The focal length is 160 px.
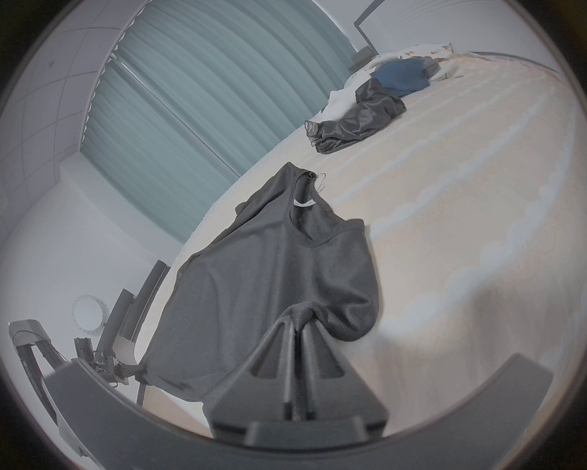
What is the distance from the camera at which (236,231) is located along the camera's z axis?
33.9 centimetres

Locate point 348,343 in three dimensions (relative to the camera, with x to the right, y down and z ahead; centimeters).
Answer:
(3.6, 7.0, 8.7)

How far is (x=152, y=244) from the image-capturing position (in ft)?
6.092

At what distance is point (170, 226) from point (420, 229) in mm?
2774

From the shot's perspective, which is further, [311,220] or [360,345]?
[311,220]

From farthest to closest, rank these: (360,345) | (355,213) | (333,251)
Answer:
(355,213), (333,251), (360,345)

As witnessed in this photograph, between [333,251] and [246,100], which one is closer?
[333,251]

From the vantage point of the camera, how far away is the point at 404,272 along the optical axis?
0.307ft

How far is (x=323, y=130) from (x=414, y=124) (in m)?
0.182

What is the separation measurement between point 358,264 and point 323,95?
168.6 cm

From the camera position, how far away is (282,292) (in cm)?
13.8

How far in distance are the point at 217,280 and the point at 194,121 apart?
5.849ft

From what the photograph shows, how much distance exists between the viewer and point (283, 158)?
60.7cm

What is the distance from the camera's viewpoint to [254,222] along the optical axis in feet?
1.007

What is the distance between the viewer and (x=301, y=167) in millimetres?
369

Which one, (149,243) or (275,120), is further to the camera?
(149,243)

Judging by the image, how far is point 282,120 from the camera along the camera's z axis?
1297 millimetres

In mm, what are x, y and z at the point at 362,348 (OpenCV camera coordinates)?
(43, 71, 81)

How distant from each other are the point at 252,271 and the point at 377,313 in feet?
0.535

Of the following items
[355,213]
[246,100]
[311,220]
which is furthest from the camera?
[246,100]

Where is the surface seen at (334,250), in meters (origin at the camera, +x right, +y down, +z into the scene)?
(0.035, 0.014, 0.133)

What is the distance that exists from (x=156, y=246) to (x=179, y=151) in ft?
4.684

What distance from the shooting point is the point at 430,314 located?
67mm
